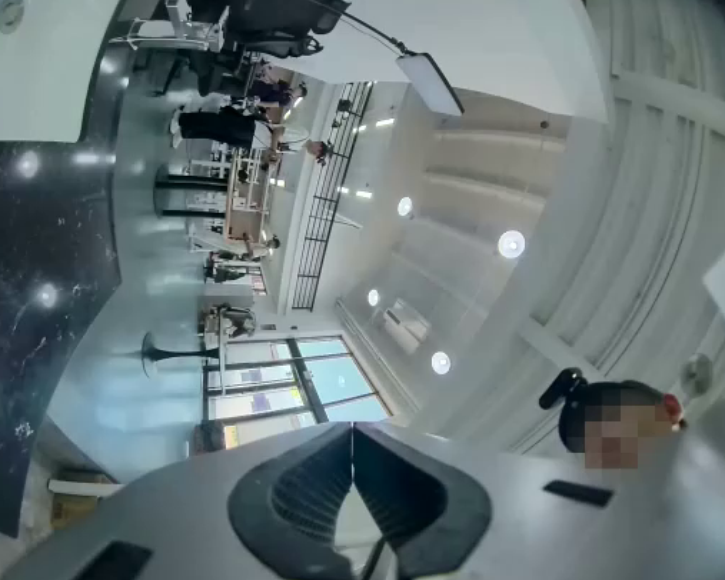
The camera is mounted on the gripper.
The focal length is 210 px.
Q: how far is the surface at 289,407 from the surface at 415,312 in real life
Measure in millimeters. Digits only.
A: 4231
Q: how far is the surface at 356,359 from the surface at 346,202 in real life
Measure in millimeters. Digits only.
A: 5430
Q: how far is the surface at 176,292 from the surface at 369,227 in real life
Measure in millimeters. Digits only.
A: 6131
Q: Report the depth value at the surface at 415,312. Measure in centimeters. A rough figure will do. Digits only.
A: 609
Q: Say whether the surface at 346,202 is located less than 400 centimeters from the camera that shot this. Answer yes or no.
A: no
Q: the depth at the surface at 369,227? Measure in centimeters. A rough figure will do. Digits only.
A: 753
